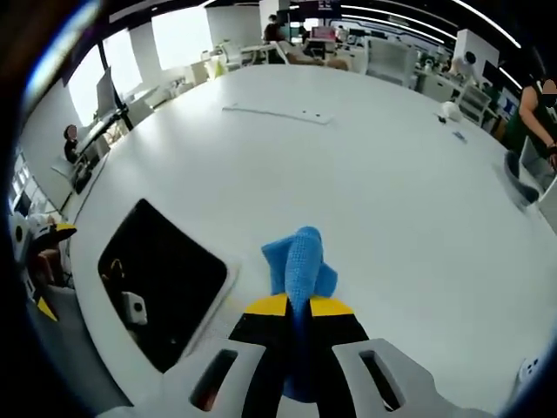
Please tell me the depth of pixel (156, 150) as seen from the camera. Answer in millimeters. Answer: 334 mm
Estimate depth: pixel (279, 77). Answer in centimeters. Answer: 56.2 cm
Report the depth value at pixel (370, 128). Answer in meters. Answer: 0.315 m
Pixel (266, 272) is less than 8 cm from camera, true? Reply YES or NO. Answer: NO
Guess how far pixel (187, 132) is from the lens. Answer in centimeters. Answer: 35.6 cm
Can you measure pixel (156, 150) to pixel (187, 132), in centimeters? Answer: 8.9 cm
